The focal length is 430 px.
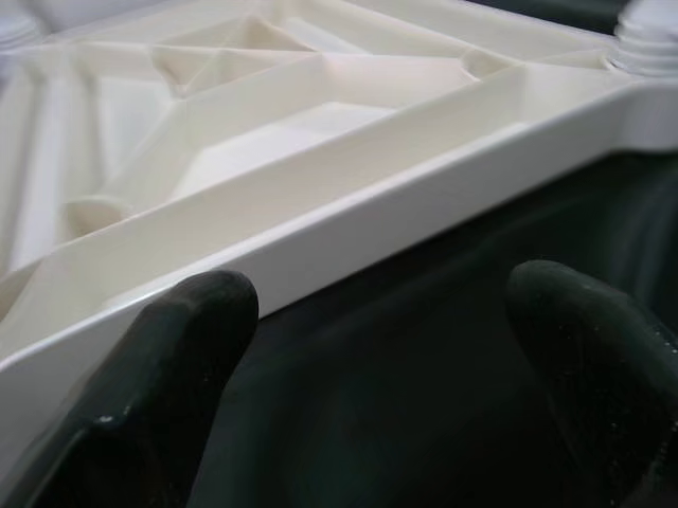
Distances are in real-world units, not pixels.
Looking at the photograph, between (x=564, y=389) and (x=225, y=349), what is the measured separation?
0.205ft

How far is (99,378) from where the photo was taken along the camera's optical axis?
59 millimetres

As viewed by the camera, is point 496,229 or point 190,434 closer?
point 190,434

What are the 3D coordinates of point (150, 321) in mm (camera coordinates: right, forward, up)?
(-31, 70, -11)

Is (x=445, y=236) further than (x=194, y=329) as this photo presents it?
Yes

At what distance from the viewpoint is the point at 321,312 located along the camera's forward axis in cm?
17.3

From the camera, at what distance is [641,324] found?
0.214 ft

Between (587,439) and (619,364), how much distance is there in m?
0.02

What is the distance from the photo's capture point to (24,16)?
40.1 centimetres

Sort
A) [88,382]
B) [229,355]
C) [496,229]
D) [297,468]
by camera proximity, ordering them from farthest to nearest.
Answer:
[496,229], [297,468], [229,355], [88,382]

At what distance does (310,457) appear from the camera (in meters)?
0.14

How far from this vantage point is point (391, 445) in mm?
138

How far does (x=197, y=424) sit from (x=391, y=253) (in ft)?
0.40

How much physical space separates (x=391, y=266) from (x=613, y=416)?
0.12m

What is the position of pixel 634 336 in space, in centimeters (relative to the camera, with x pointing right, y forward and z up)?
(4.3, 6.4, -1.2)

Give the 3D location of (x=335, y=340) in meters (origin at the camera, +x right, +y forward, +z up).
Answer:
(-0.003, 0.165, -0.033)

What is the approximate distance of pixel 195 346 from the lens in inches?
2.72

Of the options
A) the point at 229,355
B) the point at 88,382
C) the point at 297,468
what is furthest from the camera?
the point at 297,468

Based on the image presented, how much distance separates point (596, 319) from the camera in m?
0.07

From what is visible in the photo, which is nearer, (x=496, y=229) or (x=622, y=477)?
(x=622, y=477)

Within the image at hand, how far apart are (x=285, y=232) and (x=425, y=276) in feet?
0.21

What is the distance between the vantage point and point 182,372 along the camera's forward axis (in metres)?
0.07

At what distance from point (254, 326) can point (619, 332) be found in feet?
0.23
